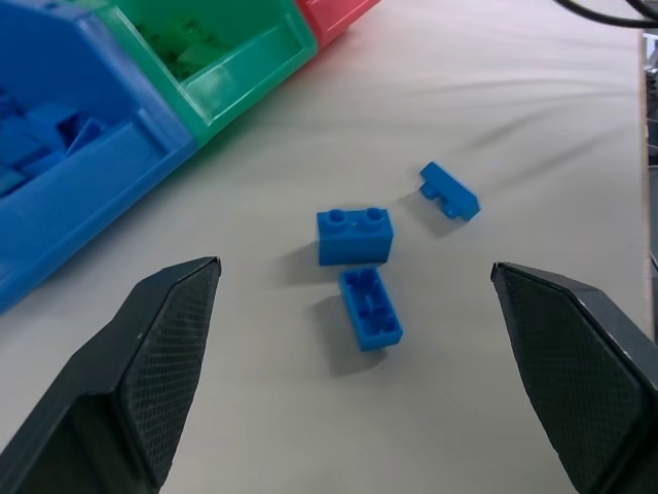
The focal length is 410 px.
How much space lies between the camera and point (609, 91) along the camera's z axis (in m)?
0.287

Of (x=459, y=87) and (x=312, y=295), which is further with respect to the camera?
(x=459, y=87)

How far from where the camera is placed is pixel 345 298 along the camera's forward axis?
169 millimetres

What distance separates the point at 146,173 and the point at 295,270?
3.15 inches

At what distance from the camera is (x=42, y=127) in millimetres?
205

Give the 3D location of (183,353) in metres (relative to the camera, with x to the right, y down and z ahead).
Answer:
(-0.028, 0.020, 0.077)

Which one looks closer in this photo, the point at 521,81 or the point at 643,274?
the point at 643,274

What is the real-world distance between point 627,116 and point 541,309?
26.4 centimetres

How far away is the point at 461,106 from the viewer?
0.894 feet

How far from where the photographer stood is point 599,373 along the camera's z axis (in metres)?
0.065

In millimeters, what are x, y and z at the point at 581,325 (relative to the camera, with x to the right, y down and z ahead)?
(44, 13, 69)

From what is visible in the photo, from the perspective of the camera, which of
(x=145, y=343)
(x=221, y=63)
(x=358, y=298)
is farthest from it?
(x=221, y=63)

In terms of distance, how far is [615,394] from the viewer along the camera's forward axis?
0.202 ft

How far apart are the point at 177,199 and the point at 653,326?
232 millimetres

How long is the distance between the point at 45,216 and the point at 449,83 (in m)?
0.261

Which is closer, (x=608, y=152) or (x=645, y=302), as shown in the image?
(x=645, y=302)

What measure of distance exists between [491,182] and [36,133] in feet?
0.814

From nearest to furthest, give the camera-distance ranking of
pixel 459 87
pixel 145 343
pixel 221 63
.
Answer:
1. pixel 145 343
2. pixel 221 63
3. pixel 459 87

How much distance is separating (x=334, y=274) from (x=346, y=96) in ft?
0.487

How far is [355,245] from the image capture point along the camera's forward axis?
0.183 meters

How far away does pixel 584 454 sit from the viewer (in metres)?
0.068

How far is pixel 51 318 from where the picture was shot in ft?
0.552

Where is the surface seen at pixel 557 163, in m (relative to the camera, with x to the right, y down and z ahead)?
(0.136, -0.051, 0.238)
